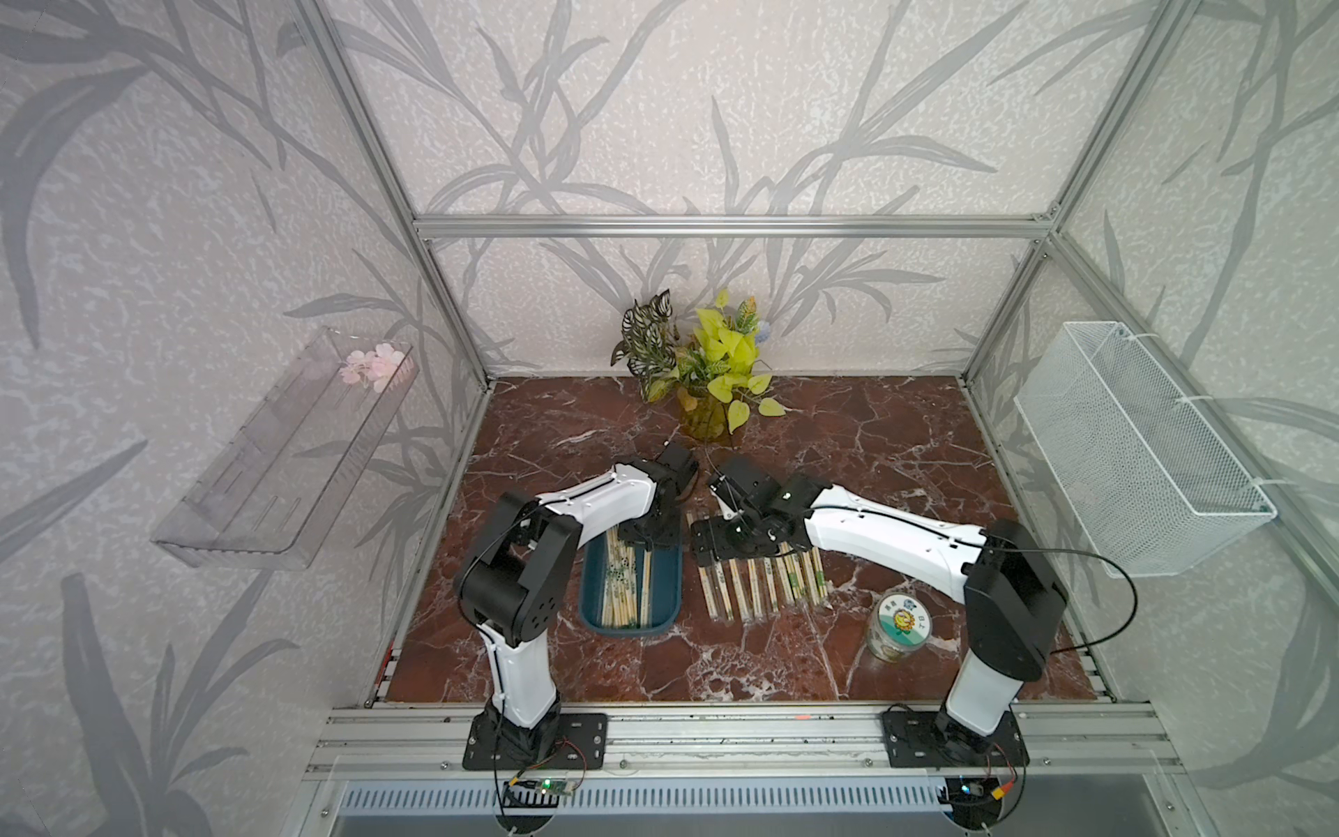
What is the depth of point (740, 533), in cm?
71.9
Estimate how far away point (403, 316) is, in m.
0.966
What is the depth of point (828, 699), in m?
0.790
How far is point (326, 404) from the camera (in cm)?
76.0
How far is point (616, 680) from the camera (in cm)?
80.6
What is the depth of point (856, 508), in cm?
56.7
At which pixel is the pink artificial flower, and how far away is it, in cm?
(386, 369), 77.0 cm
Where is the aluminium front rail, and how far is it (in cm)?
(833, 743), 76.1 cm
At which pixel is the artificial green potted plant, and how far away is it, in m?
(710, 372), 0.929 m
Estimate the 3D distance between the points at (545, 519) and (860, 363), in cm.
94.0
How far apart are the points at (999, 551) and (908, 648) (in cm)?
34.1
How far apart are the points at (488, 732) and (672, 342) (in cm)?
72.5
